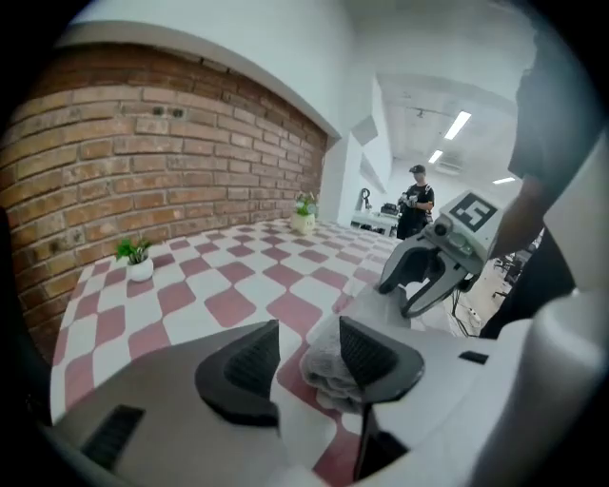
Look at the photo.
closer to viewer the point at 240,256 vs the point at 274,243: The point at 240,256
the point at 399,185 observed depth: 4500 mm
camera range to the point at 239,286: 262 mm
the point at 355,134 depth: 1016 mm
